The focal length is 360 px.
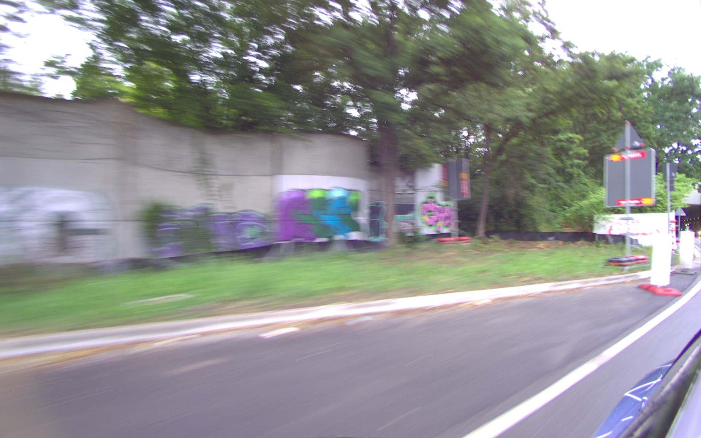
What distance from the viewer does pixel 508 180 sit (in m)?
19.9

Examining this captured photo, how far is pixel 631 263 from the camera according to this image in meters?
10.1

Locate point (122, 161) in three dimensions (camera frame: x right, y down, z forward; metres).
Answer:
(-5.65, -1.29, 9.19)

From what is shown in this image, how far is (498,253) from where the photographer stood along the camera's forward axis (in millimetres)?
13654

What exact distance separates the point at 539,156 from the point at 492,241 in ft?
14.9

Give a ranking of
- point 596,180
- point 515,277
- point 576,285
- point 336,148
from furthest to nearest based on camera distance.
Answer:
point 596,180
point 336,148
point 576,285
point 515,277

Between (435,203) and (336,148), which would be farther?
(435,203)

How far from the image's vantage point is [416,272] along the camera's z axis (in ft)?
25.9

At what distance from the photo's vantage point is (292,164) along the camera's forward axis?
40.5 ft

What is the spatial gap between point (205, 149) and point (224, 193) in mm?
1548

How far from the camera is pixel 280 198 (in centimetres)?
1239

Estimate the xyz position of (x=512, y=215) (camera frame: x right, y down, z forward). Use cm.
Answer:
(1037, 7, 2261)

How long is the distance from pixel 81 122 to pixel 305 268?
682 centimetres

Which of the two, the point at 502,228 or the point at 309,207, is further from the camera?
the point at 502,228

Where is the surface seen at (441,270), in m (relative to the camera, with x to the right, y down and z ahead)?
(2.14, 1.19, 8.09)

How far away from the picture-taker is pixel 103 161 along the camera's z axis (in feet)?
29.9

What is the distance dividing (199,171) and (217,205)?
1.19 m

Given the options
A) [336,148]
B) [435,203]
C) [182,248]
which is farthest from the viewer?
[435,203]

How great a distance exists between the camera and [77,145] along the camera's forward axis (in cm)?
920

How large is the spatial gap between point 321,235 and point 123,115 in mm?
6632

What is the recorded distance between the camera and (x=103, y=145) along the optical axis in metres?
9.15

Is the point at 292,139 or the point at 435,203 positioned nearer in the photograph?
the point at 292,139

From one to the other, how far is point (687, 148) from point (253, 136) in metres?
60.9
